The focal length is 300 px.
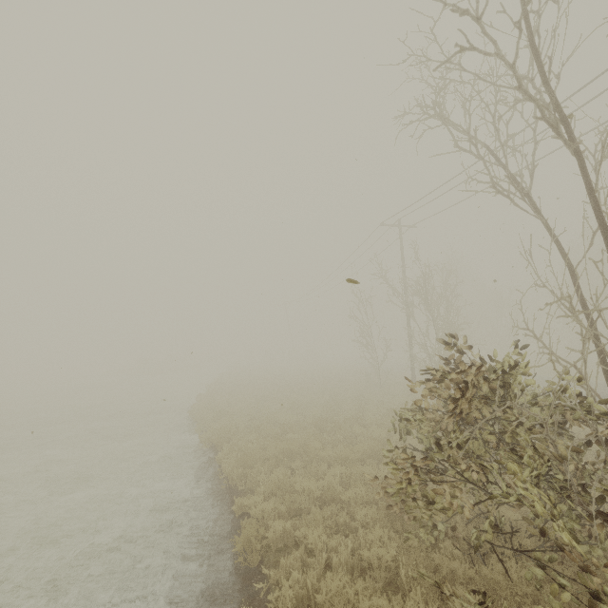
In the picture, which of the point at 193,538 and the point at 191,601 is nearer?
the point at 191,601

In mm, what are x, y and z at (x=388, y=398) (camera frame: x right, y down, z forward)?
(5073, 5704, 18344)

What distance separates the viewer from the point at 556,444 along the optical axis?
3791 mm

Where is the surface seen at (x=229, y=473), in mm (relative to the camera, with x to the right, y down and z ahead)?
(-2168, 4929, 8836)

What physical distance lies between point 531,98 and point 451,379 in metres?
4.51

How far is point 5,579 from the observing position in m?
6.00

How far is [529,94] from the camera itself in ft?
15.3

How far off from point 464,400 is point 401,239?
1929 centimetres

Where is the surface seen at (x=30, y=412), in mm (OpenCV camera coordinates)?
(-19766, 7872, 22000)

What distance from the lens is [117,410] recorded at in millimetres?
21203

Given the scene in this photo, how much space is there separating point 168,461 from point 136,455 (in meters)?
2.11

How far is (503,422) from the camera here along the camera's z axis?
427 cm

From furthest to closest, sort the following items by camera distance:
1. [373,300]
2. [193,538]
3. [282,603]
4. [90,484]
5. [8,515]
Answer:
[373,300] > [90,484] > [8,515] > [193,538] > [282,603]

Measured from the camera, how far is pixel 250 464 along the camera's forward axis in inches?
354

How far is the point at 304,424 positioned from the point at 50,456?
10724 millimetres

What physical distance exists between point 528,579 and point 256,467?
22.8 ft

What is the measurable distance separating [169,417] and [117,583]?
544 inches

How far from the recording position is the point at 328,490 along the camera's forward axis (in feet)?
24.2

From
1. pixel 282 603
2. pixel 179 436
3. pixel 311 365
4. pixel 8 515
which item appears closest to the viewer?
pixel 282 603

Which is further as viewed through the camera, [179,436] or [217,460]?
[179,436]

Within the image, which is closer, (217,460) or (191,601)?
(191,601)

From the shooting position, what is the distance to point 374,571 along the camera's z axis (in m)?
4.93
